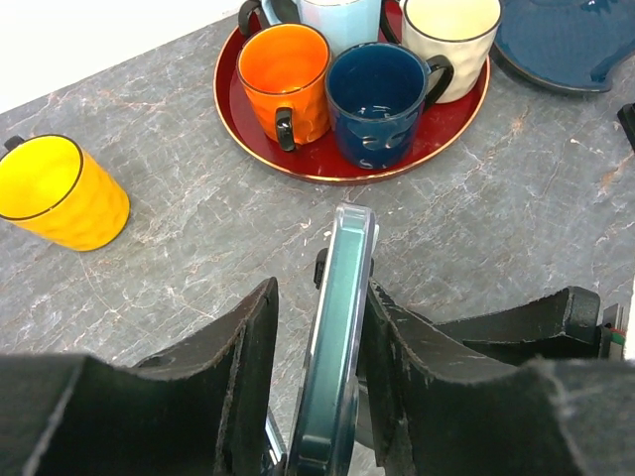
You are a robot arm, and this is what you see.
distance camera the dark blue mug at <382, 89> -> About 38.4 cm.
I'm trying to figure out if the light blue mug at <342, 15> or the phone at <342, 328> is closer to the camera. Which? -> The phone, it seems.
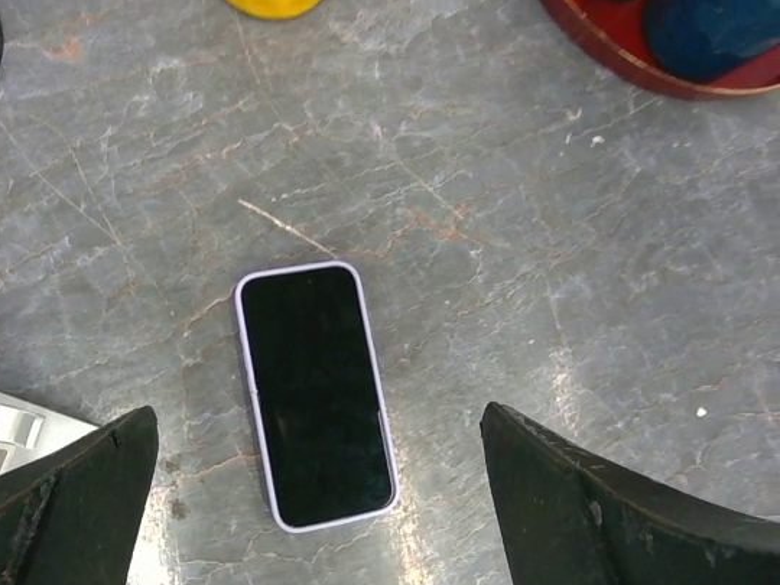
distance camera the phone at <314, 393> -> About 32.7 cm.
